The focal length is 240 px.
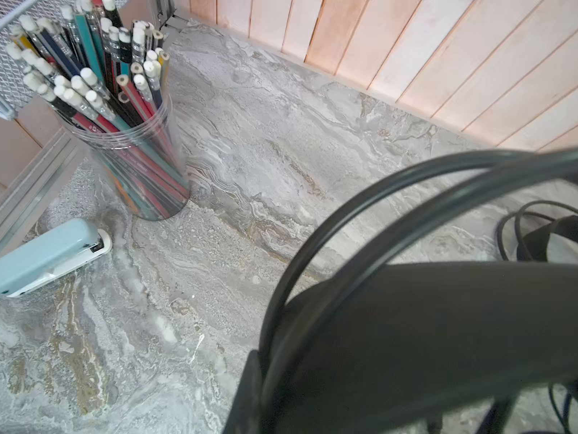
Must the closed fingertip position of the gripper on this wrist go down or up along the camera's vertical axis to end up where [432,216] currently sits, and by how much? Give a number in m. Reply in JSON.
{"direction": "up", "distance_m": 0.053}

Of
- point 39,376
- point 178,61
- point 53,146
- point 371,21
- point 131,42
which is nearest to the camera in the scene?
point 131,42

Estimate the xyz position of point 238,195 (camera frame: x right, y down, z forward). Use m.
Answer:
(-0.071, -0.027, 0.336)

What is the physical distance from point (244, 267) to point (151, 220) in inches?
5.03

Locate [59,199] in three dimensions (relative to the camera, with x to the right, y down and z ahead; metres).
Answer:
(-0.281, -0.021, 0.273)

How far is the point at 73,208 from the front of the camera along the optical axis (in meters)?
0.27

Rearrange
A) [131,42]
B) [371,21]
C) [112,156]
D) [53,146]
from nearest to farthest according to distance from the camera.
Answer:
1. [131,42]
2. [112,156]
3. [53,146]
4. [371,21]

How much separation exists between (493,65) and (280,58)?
1.159 feet

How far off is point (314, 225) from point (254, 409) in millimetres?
292

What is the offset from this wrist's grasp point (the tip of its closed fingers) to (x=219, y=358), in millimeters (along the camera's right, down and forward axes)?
(-68, 93, 166)

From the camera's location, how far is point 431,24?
0.41m

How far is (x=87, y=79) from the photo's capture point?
13.7 cm

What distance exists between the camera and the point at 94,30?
0.539ft

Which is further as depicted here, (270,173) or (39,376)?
(270,173)

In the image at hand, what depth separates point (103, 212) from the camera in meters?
0.28

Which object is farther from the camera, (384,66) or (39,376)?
(384,66)

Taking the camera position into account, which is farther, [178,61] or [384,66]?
[384,66]

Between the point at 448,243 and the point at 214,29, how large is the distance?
52.9 centimetres

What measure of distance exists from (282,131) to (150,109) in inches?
9.69

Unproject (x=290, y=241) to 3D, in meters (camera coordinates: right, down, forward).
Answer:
(0.001, 0.032, 0.331)

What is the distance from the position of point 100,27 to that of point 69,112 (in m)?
0.07

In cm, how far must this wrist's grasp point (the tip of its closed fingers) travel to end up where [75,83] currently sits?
17.7

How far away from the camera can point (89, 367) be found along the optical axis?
0.23 metres

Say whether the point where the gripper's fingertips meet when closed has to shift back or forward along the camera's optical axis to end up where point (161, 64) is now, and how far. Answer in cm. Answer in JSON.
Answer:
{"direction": "forward", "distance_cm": 7.5}

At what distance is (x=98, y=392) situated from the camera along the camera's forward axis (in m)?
0.22

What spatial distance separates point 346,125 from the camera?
0.44 metres

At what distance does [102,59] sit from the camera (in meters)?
0.18
